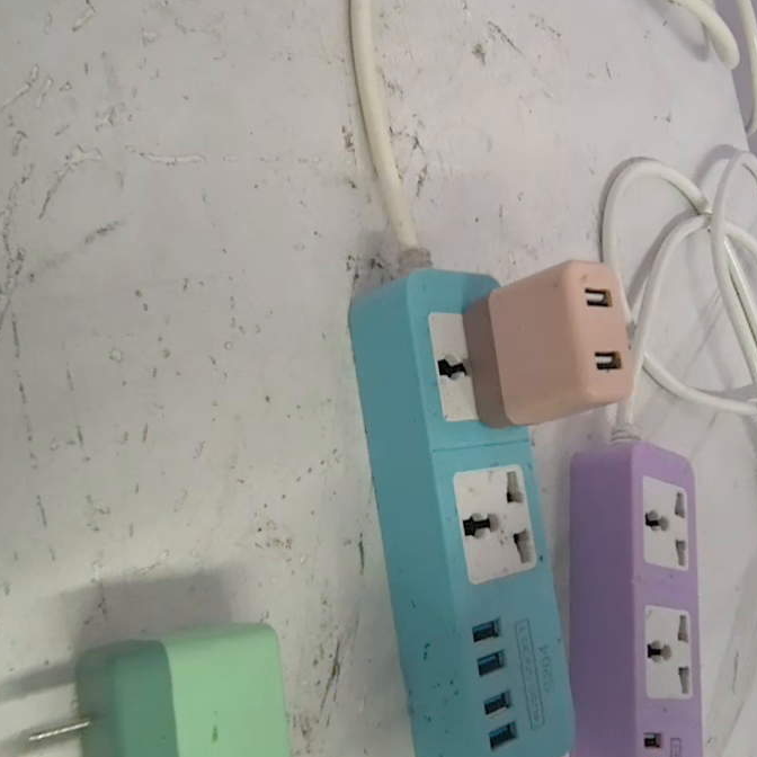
The pink plug has a width of 2.0 inches.
Comparing the pink plug with the purple strip seen at (632, 630), the object at greater depth is the purple strip.
The purple strip seen at (632, 630) lies at a distance from the blue power strip seen at (445, 630) of about 3.7 inches.
